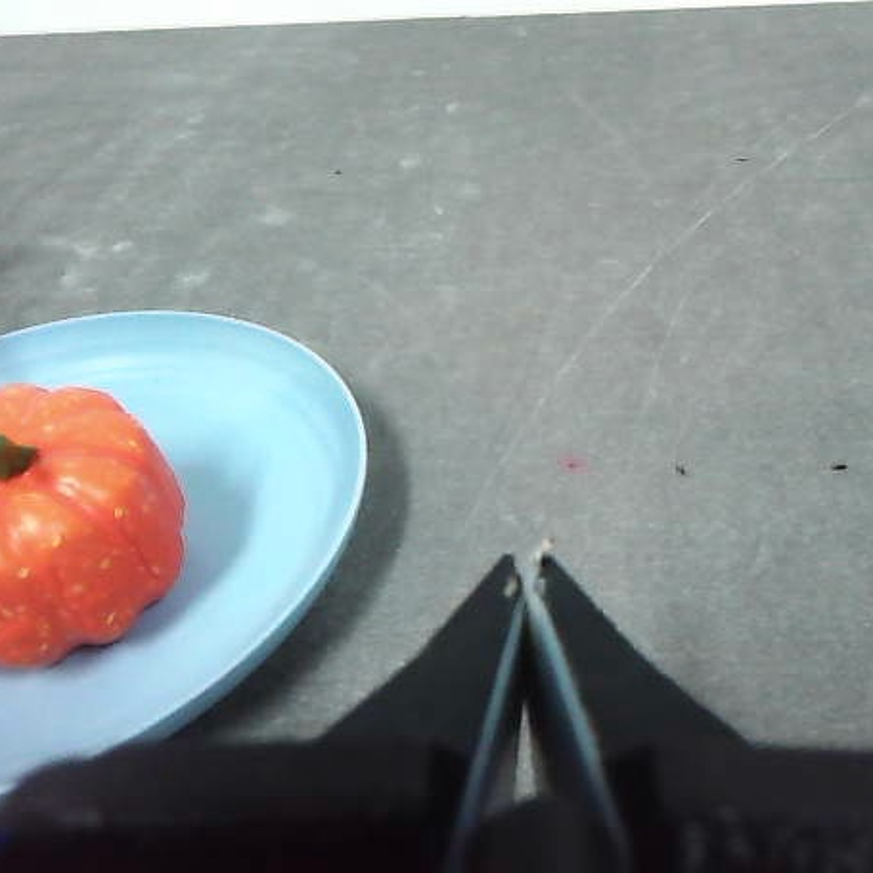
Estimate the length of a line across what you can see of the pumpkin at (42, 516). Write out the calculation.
Physical span ≈ 7.5 cm
Opposite edges: (42, 389), (42, 665)
Span in pixels = 665 − 389 = 276 px
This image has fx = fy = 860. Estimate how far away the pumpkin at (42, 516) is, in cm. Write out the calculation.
Distance = focal length × physical span / span in pixels = 860 × 7.5 / 276 = 23.4 cm
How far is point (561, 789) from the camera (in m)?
0.10
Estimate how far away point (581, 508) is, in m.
0.28
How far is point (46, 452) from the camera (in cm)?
22.7
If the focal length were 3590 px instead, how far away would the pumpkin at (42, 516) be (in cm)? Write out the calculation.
Distance = focal length × physical span / span in pixels = 3590 × 7.5 / 276 = 97.6 cm
